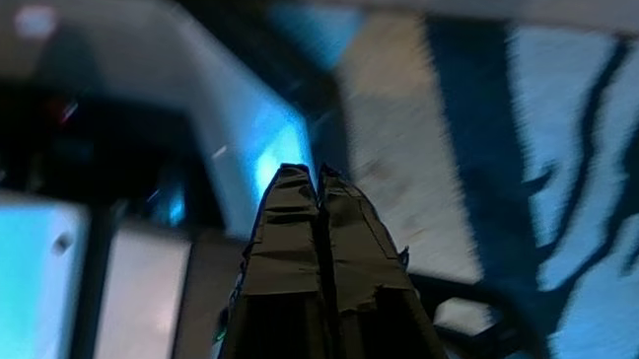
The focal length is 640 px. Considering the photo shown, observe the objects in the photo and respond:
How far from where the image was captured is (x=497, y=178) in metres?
0.793

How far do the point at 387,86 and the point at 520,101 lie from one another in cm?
14.8

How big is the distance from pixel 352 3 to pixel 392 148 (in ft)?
0.607

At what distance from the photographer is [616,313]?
2.836 feet

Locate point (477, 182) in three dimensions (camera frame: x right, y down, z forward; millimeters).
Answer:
(191, 5, 800)

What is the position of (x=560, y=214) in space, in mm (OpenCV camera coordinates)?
(293, 44, 809)

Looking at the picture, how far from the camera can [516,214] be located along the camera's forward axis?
817mm

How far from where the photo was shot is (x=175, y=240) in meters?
0.362

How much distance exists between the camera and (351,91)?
762 millimetres

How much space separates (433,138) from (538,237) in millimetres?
192

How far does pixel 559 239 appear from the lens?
828 mm

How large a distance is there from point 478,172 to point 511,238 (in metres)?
0.104

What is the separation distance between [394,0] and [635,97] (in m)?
0.283

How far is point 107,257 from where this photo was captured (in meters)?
0.365

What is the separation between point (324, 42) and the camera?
729 millimetres

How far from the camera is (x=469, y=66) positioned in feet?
2.393

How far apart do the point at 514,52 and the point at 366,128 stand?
7.20 inches

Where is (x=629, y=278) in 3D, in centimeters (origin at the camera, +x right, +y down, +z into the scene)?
(39.3, 12.8, 84.2)
